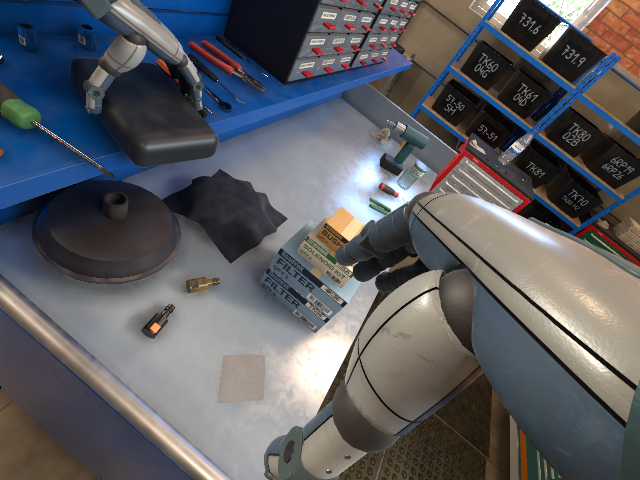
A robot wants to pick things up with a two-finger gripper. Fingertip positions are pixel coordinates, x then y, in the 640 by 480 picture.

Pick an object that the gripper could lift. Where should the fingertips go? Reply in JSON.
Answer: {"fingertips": [[198, 275], [202, 299]]}

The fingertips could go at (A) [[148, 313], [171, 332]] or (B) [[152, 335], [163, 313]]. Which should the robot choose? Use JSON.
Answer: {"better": "A", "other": "too_narrow"}

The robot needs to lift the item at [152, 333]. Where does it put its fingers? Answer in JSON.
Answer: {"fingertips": [[150, 314], [171, 328]]}

